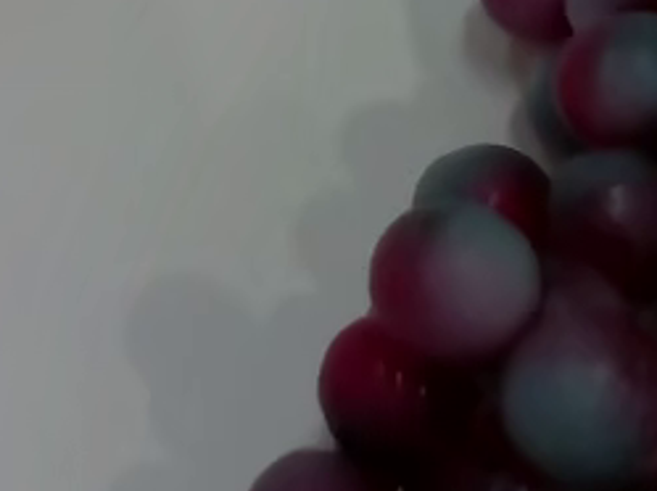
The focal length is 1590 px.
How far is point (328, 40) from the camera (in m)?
0.22
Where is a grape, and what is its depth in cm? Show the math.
Location: (637, 344)
Endpoints: (543, 475), (643, 323)
Size in the image = √((643 − 543)² + (475 − 323)²) = 182 px
True size ≈ 1.8 cm
Distance = focal length × true size ÷ size in the image = 1590 × 1.8 ÷ 182 = 15.7 cm
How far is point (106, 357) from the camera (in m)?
0.20
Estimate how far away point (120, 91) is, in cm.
22.2
